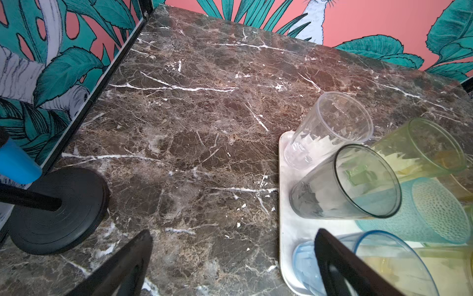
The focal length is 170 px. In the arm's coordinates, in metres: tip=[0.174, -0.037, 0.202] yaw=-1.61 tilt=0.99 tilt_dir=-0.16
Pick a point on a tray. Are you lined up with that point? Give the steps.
Tray: at (286, 205)
Going straight down, the gripper lands at: (209, 240)
Error right in the image ≈ 0.138 m
Error up in the image ≈ 0.055 m
Image right, in the arm's axes = (cos(yaw), sin(yaw)) = (cos(-1.61), sin(-1.61)) = (-0.039, -0.999)
Image up, in the arm's axes = (-sin(yaw), cos(yaw)) = (0.999, -0.039)
Move = error right × image right + error up × image up = 0.138 × (-0.039, -0.999) + 0.055 × (0.999, -0.039) = (0.050, -0.140) m
New position = tip + move = (0.174, -0.037) + (0.050, -0.140) = (0.224, -0.177) m
Distance to move = √(0.050² + (-0.140)²) = 0.149 m
Lined up (within 0.02 m)? 0.149 ≥ 0.02, so no
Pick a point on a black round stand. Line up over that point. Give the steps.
Black round stand: at (58, 212)
Going straight down, the gripper lands at: (209, 240)
Error right in the image ≈ -0.216 m
Error up in the image ≈ 0.033 m
Image right, in the arm's axes = (cos(yaw), sin(yaw)) = (cos(-1.61), sin(-1.61)) = (-0.039, -0.999)
Image up, in the arm's axes = (-sin(yaw), cos(yaw)) = (0.999, -0.039)
Move = error right × image right + error up × image up = -0.216 × (-0.039, -0.999) + 0.033 × (0.999, -0.039) = (0.041, 0.214) m
New position = tip + move = (0.174, -0.037) + (0.041, 0.214) = (0.215, 0.177) m
Distance to move = √(0.041² + 0.214²) = 0.218 m
Lined up already (within 0.02 m)? 0.218 ≥ 0.02, so no
